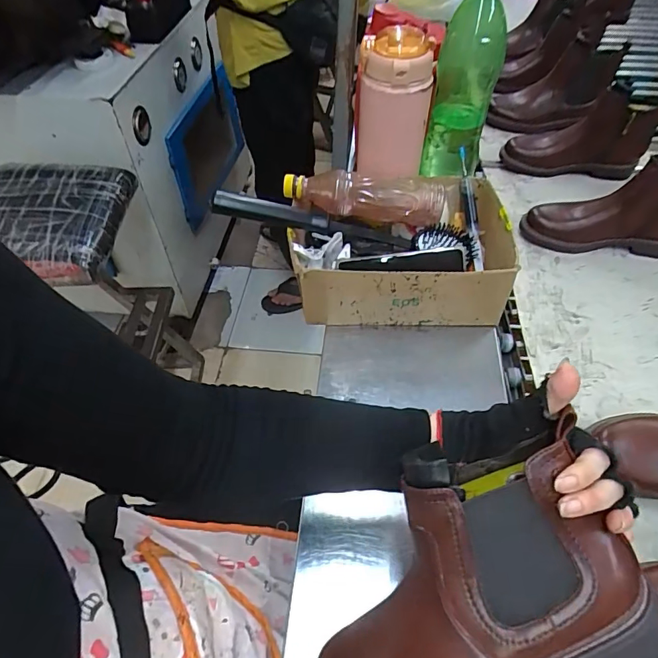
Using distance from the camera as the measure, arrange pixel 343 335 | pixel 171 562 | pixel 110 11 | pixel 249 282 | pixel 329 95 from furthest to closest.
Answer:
pixel 329 95 > pixel 249 282 > pixel 110 11 > pixel 343 335 > pixel 171 562

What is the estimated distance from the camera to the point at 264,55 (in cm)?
102.1

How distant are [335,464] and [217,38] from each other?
3.562 ft

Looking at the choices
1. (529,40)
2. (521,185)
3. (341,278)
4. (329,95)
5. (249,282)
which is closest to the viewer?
(341,278)

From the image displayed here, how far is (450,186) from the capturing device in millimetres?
642

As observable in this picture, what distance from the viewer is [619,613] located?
0.290 meters

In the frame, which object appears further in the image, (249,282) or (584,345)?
(249,282)

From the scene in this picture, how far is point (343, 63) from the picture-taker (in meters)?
0.719

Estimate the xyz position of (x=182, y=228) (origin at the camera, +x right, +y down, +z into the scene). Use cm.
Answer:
(-44.1, -30.2, 136.6)

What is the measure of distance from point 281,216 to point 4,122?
0.807 metres

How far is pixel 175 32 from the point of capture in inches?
44.24

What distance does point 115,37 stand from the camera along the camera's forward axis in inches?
41.21

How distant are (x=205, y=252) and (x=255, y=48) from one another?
2.118 ft

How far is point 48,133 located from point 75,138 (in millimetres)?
55

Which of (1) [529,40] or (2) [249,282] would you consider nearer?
(1) [529,40]

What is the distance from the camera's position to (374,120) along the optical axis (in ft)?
2.137

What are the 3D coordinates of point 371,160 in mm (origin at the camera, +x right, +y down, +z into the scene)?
(70, -279, 755)

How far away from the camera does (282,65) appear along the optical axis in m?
1.075

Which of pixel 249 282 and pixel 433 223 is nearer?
pixel 433 223

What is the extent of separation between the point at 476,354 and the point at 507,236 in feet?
0.520

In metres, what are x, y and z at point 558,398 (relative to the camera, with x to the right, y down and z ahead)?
(0.149, 0.045, 0.294)

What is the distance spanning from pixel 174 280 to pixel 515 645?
1.195 m

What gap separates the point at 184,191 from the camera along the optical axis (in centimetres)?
129.1
